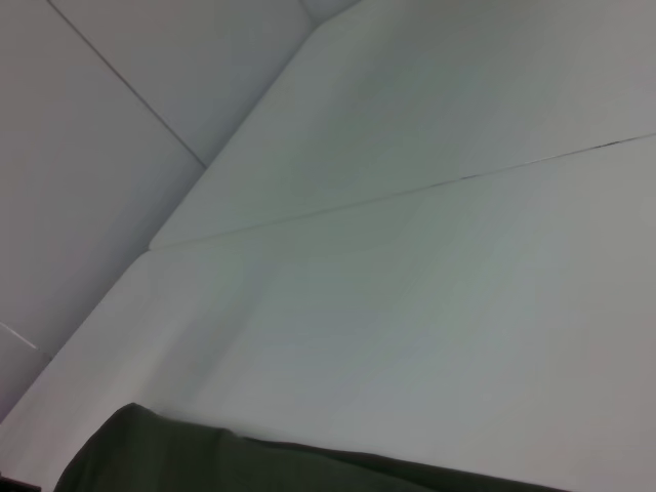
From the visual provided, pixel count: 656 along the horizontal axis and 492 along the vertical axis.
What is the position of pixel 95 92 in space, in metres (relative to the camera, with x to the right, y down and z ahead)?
(-0.363, -0.238, 0.955)

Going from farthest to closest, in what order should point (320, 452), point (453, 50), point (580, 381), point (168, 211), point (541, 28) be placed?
point (168, 211) > point (453, 50) > point (541, 28) > point (320, 452) > point (580, 381)

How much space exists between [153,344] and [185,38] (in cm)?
60.0

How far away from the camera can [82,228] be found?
93.9cm

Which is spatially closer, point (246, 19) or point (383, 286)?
point (383, 286)

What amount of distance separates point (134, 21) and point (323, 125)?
1.336ft

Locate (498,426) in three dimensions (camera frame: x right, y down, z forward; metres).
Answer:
(0.084, 0.091, 0.321)

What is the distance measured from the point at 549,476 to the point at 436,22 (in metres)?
0.667

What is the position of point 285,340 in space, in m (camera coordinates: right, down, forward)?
(-0.040, 0.075, 0.508)

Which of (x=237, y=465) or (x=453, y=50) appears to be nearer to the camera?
(x=237, y=465)

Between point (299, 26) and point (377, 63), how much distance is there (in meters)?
0.417

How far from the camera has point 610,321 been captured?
324 millimetres

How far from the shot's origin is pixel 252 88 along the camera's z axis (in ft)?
3.741

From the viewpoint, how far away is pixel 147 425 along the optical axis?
1.712 feet

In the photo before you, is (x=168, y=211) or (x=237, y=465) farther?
(x=168, y=211)

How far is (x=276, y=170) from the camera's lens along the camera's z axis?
81.2 centimetres

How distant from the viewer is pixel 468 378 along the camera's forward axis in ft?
1.167

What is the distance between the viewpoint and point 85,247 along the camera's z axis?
941 millimetres

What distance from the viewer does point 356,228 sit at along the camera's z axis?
0.565 meters

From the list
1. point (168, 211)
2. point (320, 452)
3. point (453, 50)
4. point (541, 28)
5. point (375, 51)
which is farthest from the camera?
point (168, 211)

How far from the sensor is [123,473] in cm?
48.9

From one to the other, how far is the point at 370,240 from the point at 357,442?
0.659 ft

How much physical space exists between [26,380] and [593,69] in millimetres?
819
